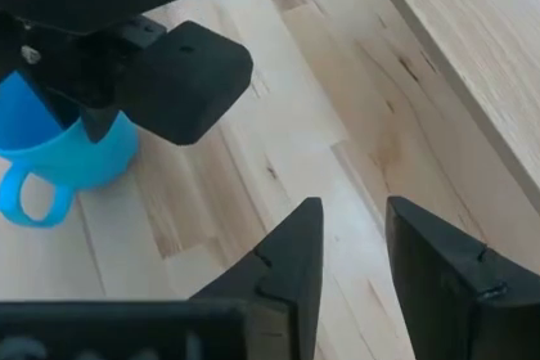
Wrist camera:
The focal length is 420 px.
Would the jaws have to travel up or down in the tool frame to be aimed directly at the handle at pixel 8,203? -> down
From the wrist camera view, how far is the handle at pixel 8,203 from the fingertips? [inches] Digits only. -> 9
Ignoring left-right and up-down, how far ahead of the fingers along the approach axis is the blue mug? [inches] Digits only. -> 6
